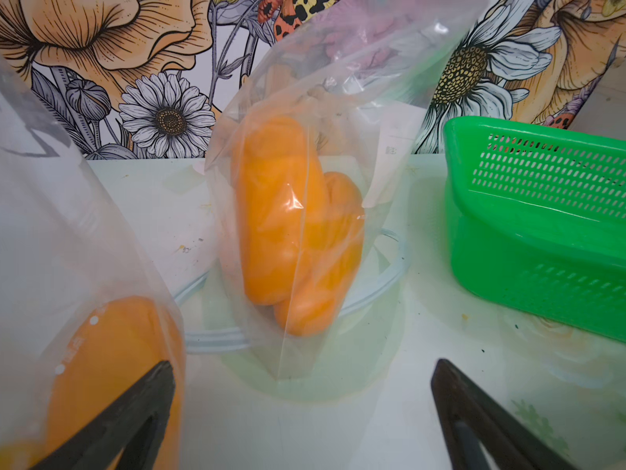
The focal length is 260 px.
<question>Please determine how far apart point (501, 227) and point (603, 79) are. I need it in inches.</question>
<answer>About 20.6 in.</answer>
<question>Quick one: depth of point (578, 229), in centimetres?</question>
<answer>About 36.4 cm.</answer>
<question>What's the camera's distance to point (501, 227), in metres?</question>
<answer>About 0.205 m.</answer>
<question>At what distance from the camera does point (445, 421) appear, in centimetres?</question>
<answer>About 9.1 cm.</answer>
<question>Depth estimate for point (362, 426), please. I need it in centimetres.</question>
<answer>About 18.7 cm.</answer>
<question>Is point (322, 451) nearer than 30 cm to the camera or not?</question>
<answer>Yes.</answer>
